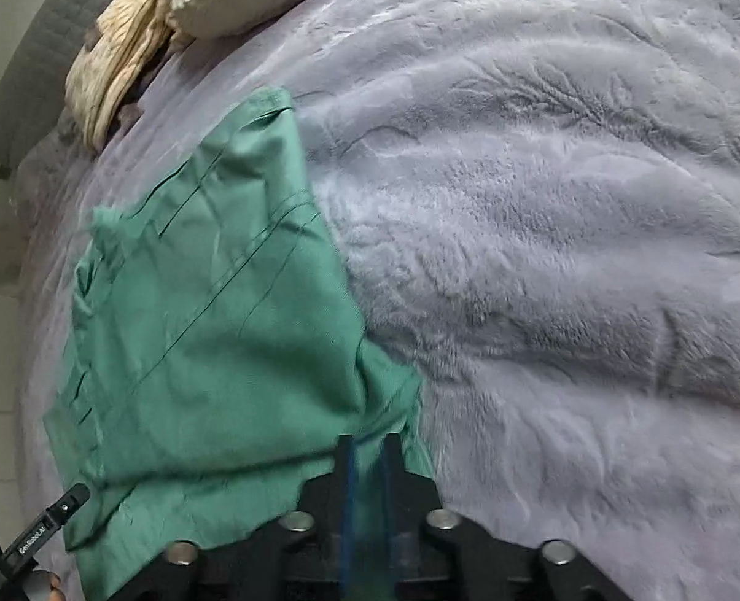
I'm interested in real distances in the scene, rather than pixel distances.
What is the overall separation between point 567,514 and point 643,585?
0.125 feet

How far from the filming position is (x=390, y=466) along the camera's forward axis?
10.0cm

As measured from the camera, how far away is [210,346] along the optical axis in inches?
7.02

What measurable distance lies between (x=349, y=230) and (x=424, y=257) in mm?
40

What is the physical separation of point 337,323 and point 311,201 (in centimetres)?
5.9

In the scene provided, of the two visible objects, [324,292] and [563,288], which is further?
[324,292]

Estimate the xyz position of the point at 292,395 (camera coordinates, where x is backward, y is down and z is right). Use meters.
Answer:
(-0.149, 0.038, -0.032)

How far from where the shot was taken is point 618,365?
0.299ft

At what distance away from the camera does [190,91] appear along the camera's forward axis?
1.089ft

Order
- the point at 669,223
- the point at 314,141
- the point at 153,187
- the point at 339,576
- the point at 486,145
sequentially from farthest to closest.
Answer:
the point at 153,187 > the point at 314,141 > the point at 486,145 > the point at 669,223 > the point at 339,576

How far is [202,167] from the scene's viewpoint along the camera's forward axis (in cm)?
20.9

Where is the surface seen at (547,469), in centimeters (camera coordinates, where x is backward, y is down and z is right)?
(-9.7, 5.0, 5.5)

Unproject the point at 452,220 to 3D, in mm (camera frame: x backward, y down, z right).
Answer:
(-133, -30, 30)

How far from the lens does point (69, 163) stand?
0.743 metres

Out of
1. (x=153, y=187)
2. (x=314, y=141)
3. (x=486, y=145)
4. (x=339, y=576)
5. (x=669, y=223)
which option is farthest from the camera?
(x=153, y=187)

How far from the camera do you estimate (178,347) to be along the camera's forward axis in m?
0.195

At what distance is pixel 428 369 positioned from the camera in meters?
0.129

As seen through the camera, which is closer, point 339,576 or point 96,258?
point 339,576

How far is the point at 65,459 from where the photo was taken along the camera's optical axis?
0.322 meters

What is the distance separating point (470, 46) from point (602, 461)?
0.576 ft

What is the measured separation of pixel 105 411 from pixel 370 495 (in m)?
0.246

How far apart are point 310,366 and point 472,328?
64 millimetres

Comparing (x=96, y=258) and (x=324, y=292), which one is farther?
(x=96, y=258)
